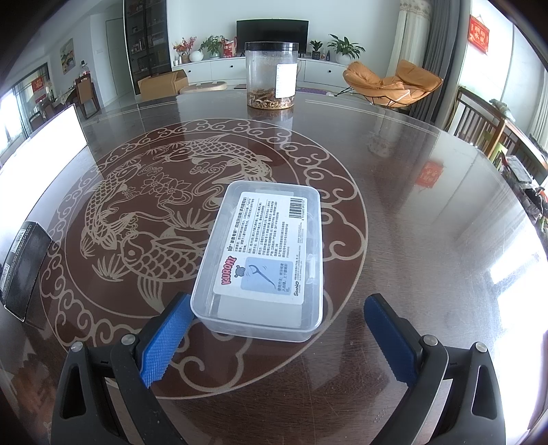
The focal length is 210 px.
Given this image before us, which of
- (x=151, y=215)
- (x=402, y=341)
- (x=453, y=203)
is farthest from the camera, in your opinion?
(x=453, y=203)

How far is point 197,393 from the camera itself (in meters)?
0.083

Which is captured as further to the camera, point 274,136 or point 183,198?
point 274,136

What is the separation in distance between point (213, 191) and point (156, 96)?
296.8 cm

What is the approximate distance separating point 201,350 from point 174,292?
0.040m

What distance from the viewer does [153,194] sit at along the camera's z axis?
0.561 feet

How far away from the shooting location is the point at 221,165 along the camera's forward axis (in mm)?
197

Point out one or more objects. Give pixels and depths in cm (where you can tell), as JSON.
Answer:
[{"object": "clear floss-pick box", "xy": [264, 260]}, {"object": "fish medallion", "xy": [192, 219], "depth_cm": 15.4}]

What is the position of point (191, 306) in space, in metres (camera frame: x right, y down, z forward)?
(-0.039, 0.032, 0.086)

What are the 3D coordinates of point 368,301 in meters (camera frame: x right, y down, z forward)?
(0.051, 0.037, 0.106)

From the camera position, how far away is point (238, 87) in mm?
2091

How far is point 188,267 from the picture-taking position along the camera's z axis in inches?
5.09

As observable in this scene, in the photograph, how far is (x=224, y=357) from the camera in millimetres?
97

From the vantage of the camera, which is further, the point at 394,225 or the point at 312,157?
the point at 312,157

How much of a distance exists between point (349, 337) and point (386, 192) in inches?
5.60

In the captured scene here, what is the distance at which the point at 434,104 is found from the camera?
55.99 inches

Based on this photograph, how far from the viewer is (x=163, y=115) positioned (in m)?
0.306

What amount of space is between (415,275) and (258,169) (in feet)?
0.537
